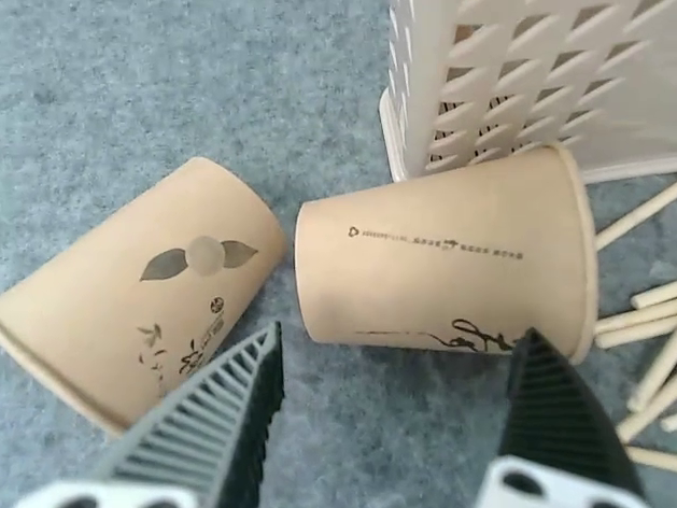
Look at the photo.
Which has the larger depth value, pixel <15, 442> or the leaf-print cup located at <143, 297>? Reply in plain English. That's pixel <15, 442>.
How long would a straight line from the leaf-print cup located at <143, 297> to the basket located at <497, 86> be? Reply in plain English. ~11.6 centimeters
between pixel <355, 157> and the basket located at <497, 86> which is further from camera
Reply in plain English. Pixel <355, 157>.
Is pixel <167, 305> less than 6 centimeters out from the lens? no
Identify whichever of pixel <139, 145> and pixel <16, 407> lies farther from the camera. Reply in plain English. Pixel <139, 145> lies farther out.
What's the depth of pixel <508, 167> in this frame? Reply in plain English. Maybe 14.3 centimeters.
distance camera pixel <518, 137>
Reply in plain English. 16.4 centimeters from the camera.
